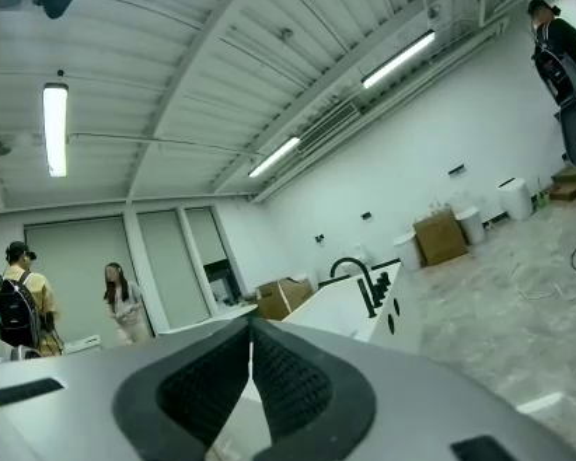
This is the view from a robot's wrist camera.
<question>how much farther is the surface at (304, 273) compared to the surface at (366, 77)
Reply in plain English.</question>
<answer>The extra depth of the surface at (304, 273) over the surface at (366, 77) is 2.19 m.</answer>
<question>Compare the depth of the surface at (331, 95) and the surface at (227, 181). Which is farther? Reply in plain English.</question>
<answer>Of the surface at (331, 95) and the surface at (227, 181), the one with the larger depth is the surface at (227, 181).</answer>
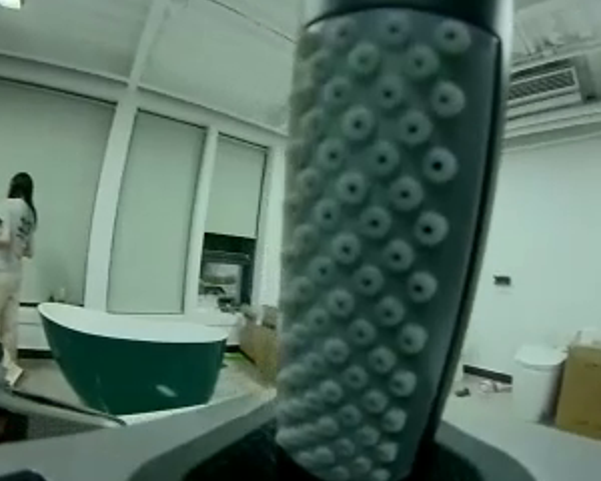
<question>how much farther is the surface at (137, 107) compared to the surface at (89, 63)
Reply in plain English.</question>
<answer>The extra depth of the surface at (137, 107) over the surface at (89, 63) is 0.46 m.</answer>
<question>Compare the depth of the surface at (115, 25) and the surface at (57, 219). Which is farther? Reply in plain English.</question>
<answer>Of the surface at (115, 25) and the surface at (57, 219), the one with the larger depth is the surface at (57, 219).</answer>
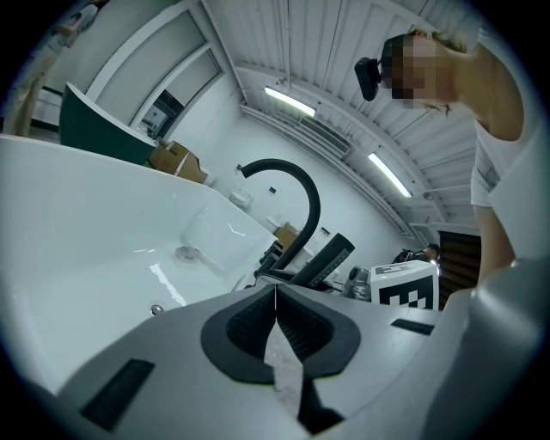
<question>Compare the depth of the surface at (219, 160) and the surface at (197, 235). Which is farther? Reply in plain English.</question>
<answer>Of the surface at (219, 160) and the surface at (197, 235), the one with the larger depth is the surface at (219, 160).</answer>
